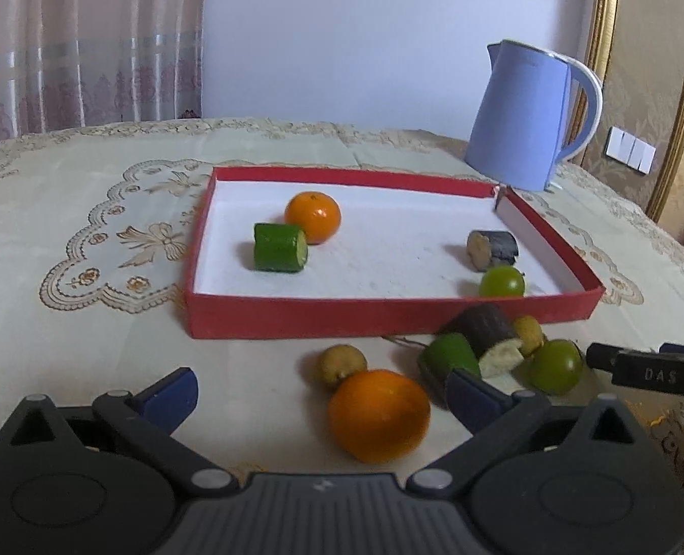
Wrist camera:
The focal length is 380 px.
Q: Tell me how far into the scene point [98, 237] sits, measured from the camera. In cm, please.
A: 26.9
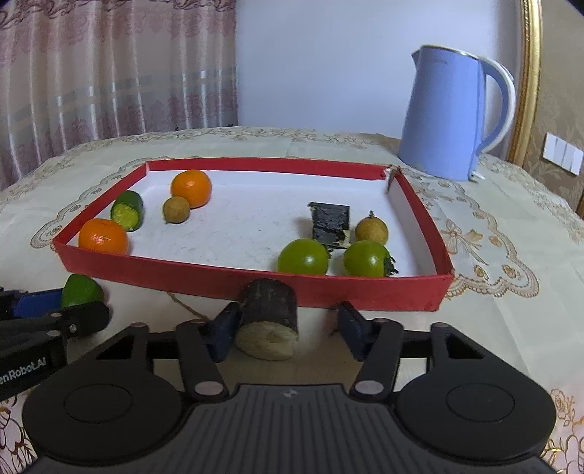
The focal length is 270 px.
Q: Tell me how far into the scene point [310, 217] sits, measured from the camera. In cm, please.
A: 26.7
